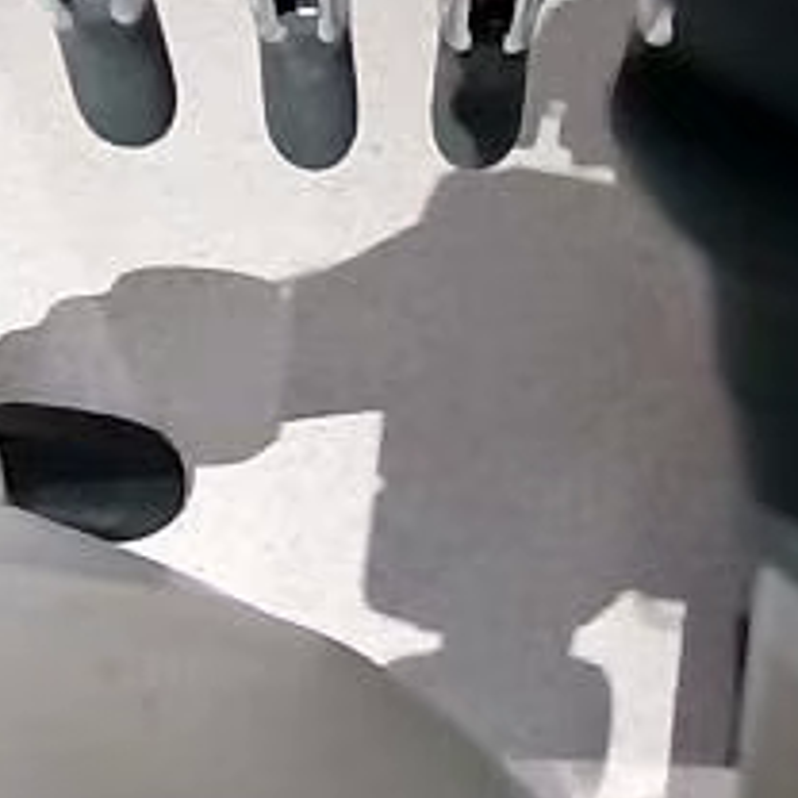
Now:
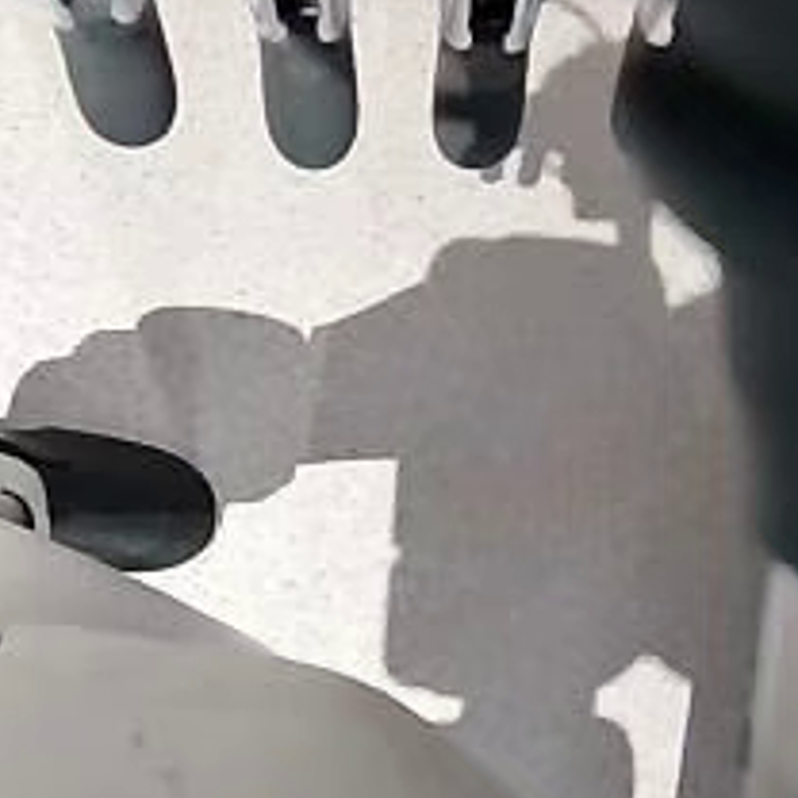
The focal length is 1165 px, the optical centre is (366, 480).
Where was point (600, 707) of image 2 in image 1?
[585, 649]
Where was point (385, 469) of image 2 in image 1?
[362, 429]
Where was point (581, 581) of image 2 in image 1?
[562, 529]
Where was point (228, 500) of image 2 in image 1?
[198, 466]
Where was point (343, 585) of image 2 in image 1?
[320, 547]
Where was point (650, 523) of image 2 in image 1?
[629, 467]
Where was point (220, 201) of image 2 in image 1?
[172, 161]
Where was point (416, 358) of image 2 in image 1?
[382, 312]
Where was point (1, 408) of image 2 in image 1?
out of view
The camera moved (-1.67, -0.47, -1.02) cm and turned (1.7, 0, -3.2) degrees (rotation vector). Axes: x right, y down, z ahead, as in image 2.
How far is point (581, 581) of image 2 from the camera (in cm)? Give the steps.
Match in image 1: (562, 529)
Lens distortion: small
Without the rotation = (562, 529) rotated by (-1.7, 0, 3.2) degrees = (558, 575)
Parallax in x = 558 − 581 = -23 px
Pixels from centre = 558 − 366 = 192 px
Depth = (focal length × move right − pixels from centre × move ahead) / parallax = (1165 × (-1.67) − 192 × (-1.02)) / (-23) = (-1945.55 − (-195.84)) / (-23) = -1749.71 / (-23) = 76.1 cm
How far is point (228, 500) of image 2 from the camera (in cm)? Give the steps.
Match in image 1: (198, 466)
Lens distortion: small
Without the rotation = (198, 466) rotated by (-1.7, 0, 3.2) degrees = (198, 491)
Parallax in x = 198 − 228 = -30 px
Pixels from centre = 198 − 366 = -168 px
Depth = (focal length × move right − pixels from centre × move ahead) / parallax = (1165 × (-1.67) − (-168) × (-1.02)) / (-30) = (-1945.55 − 171.36) / (-30) = -2116.91 / (-30) = 70.6 cm
